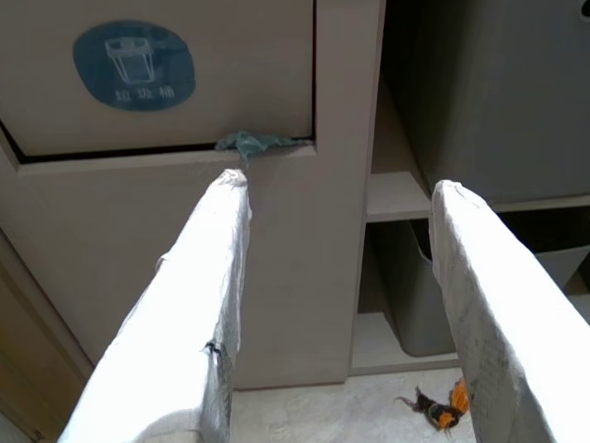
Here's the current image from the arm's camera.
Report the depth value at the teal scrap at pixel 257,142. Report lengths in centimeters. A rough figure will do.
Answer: 53 cm
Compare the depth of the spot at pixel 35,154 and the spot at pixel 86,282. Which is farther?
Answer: the spot at pixel 86,282
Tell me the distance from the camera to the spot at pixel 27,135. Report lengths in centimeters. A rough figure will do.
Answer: 52 cm
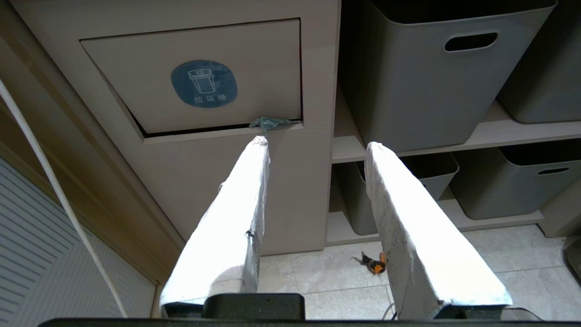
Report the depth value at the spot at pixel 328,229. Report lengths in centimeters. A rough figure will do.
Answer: 100 cm
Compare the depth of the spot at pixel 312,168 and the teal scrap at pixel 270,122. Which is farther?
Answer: the spot at pixel 312,168
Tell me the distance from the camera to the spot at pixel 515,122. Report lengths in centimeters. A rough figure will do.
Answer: 69 cm
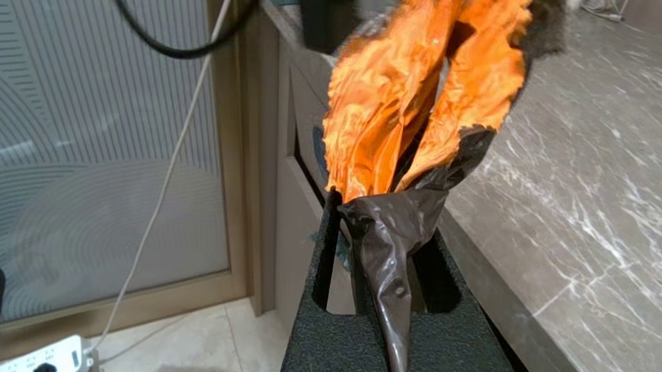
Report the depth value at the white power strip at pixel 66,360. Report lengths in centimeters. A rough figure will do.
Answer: 98 cm
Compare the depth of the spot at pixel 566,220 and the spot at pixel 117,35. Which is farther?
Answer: the spot at pixel 117,35
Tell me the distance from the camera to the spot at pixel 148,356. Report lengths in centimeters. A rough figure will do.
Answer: 111 cm
